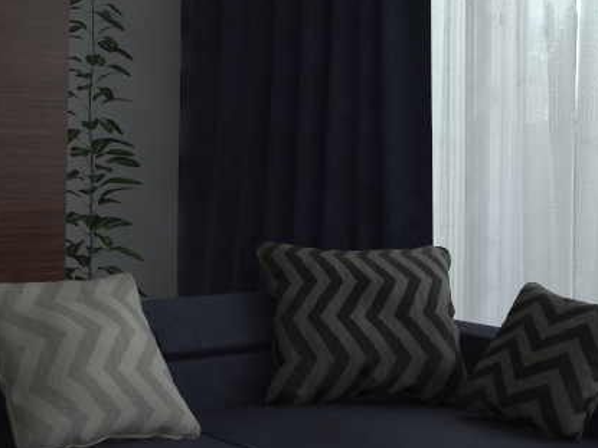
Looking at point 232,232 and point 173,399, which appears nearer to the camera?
point 173,399

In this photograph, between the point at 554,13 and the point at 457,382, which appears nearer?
the point at 457,382

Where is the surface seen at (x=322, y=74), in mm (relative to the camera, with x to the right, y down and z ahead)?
(93, -604, 5112)

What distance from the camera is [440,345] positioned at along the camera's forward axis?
12.0 ft

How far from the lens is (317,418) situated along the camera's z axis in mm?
3398

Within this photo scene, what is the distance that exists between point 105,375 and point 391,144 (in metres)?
2.01

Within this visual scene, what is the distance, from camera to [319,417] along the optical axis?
134 inches

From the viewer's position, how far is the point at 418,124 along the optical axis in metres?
4.72

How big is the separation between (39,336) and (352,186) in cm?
217

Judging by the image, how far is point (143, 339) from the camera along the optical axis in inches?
127

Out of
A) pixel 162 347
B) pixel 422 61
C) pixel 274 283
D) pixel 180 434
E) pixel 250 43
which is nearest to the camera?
pixel 180 434

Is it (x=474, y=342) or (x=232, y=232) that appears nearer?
(x=474, y=342)

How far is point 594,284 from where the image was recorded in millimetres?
4249

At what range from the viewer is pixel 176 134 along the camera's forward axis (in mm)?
5888

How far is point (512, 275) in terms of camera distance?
4.50 metres

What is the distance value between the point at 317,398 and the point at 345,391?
0.08m

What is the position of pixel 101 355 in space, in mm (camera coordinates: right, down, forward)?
(-478, 316, 3088)

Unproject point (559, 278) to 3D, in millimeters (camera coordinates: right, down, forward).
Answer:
(860, 176, 4330)

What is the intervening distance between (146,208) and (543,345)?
2.79m

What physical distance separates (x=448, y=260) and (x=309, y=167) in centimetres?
136

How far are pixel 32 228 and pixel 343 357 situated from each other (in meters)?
1.29

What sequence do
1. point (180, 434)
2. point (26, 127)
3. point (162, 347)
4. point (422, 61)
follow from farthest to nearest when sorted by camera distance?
point (422, 61), point (26, 127), point (162, 347), point (180, 434)

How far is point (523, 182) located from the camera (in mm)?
4374
